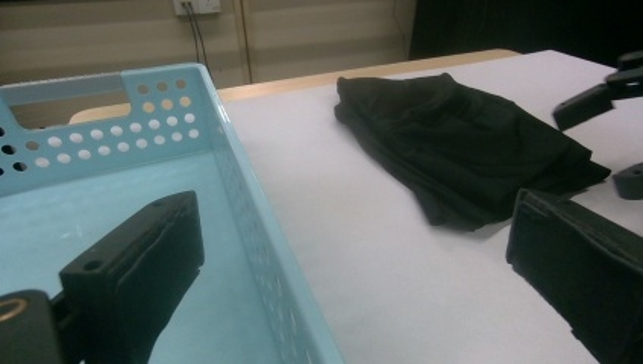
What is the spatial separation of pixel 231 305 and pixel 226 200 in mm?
94

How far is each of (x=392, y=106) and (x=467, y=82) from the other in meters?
0.207

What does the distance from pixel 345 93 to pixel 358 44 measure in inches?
56.13

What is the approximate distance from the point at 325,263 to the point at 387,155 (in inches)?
5.03

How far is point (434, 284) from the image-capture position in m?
0.207

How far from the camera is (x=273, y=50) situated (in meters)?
1.492

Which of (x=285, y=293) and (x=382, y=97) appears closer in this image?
(x=285, y=293)

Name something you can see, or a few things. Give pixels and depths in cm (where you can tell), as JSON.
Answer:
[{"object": "garment", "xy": [455, 152], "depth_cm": 29.1}, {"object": "basket wall", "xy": [250, 220]}]

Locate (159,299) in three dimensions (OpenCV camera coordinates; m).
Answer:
(-0.037, 0.027, 0.074)

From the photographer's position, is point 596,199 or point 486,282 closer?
point 486,282

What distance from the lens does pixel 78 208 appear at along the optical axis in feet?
0.839

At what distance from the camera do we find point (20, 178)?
267 millimetres

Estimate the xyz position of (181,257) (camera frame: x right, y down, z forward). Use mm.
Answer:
(-36, 19, 83)

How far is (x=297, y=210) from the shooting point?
0.850ft

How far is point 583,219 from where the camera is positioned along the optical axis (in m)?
0.072

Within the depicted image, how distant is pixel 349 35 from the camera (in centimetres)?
161.0

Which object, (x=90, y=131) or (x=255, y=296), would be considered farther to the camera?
(x=90, y=131)

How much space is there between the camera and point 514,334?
18.1 cm
